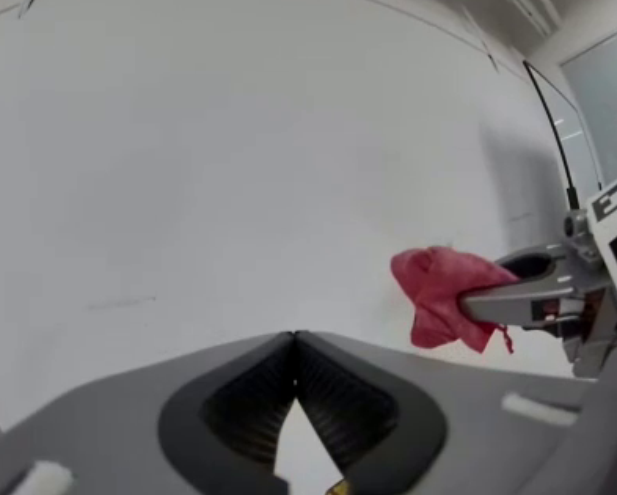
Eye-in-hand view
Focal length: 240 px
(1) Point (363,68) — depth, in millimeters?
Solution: 662
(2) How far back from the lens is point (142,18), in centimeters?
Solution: 40.5
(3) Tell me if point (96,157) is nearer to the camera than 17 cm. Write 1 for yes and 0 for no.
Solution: 0
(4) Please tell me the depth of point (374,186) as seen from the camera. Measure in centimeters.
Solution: 63.3
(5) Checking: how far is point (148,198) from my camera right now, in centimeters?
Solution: 43.0
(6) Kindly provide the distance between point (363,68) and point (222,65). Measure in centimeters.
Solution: 47.0
